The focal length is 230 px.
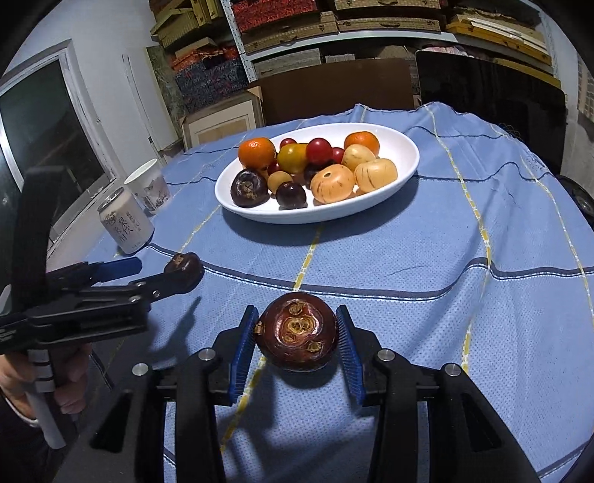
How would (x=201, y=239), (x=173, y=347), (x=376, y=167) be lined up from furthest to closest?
1. (x=201, y=239)
2. (x=376, y=167)
3. (x=173, y=347)

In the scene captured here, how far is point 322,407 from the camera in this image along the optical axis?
10.7cm

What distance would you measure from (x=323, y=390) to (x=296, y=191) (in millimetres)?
174

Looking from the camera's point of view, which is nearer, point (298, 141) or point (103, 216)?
point (103, 216)

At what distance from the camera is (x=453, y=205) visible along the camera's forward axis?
198 mm

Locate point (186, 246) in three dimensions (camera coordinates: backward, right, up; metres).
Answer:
(-0.255, -0.133, -0.005)

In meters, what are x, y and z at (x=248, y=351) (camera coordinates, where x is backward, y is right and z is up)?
(-0.090, -0.021, -0.047)

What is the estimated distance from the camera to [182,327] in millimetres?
172

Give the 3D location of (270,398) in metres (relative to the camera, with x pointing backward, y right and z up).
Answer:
(-0.118, -0.016, -0.096)

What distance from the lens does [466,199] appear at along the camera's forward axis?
198 millimetres

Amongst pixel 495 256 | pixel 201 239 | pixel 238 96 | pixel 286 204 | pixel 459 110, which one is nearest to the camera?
pixel 495 256

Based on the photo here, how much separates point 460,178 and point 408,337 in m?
0.219

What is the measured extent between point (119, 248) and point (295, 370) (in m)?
0.366

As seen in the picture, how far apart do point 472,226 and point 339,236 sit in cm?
13.0

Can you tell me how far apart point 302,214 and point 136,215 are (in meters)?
0.253

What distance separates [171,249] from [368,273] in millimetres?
232

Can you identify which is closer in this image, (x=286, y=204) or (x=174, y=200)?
(x=286, y=204)

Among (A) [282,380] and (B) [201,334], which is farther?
(B) [201,334]

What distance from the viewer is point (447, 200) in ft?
0.672

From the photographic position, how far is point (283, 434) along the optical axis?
9.9cm

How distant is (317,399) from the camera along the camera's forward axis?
0.111m

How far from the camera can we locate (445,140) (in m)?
0.308

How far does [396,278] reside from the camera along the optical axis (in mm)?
158
